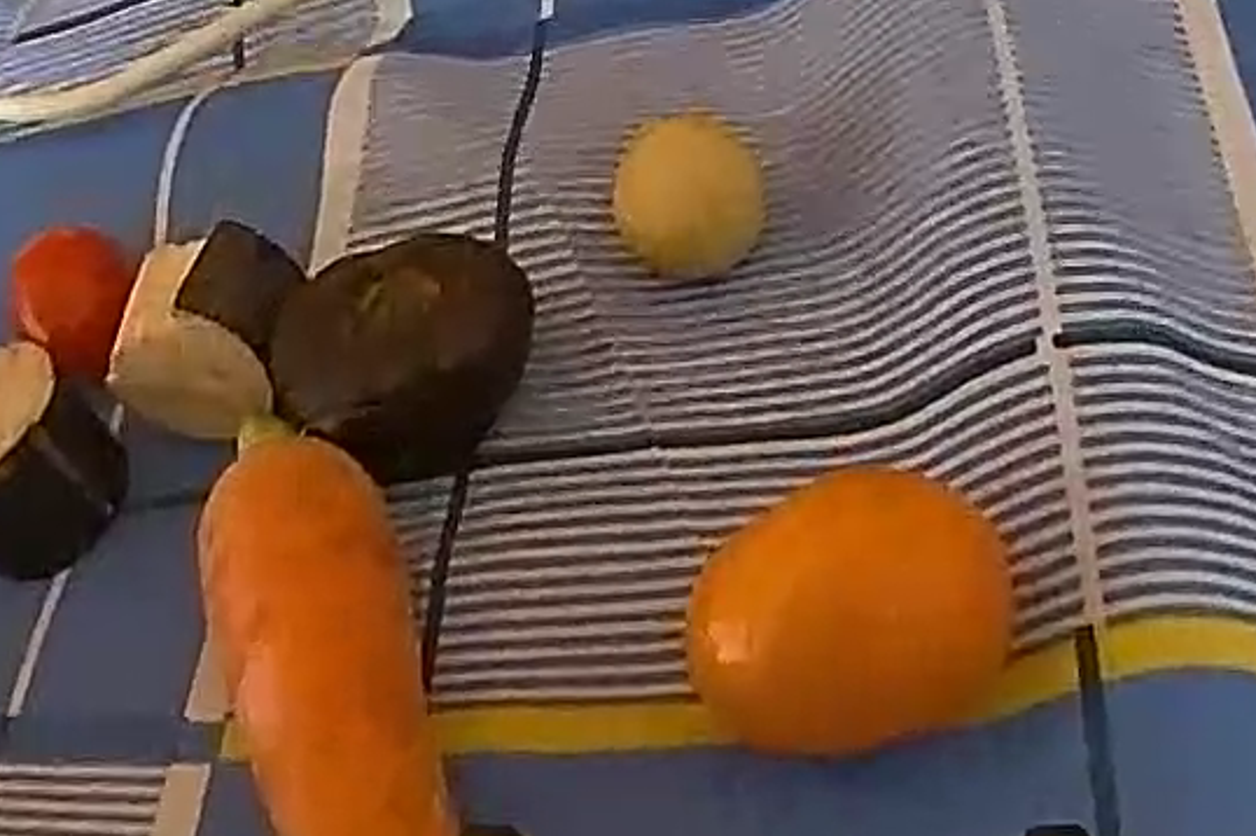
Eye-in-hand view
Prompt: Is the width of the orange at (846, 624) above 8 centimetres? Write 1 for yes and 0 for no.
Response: 0

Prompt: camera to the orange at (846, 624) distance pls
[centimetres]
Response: Looks like 16.1 centimetres.

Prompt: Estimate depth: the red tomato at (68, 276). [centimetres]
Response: 24.5 centimetres.

